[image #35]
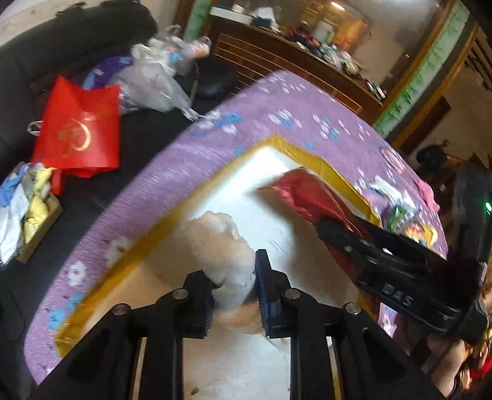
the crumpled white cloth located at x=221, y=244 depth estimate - 9.3 centimetres.
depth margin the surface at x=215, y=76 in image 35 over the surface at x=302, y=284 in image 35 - 75.2 centimetres.
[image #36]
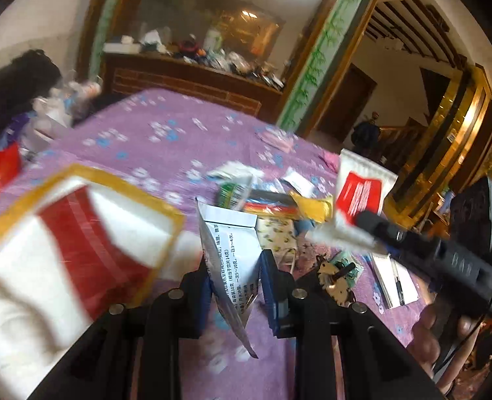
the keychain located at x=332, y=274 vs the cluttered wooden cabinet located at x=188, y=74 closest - The keychain.
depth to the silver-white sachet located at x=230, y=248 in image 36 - 11.4 centimetres.
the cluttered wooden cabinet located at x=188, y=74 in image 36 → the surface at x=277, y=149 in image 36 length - 79.7 centimetres.
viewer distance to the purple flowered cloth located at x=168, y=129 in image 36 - 40.6 centimetres.
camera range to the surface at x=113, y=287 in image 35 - 11.0 centimetres.
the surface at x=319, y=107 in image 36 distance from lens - 116.1 centimetres.
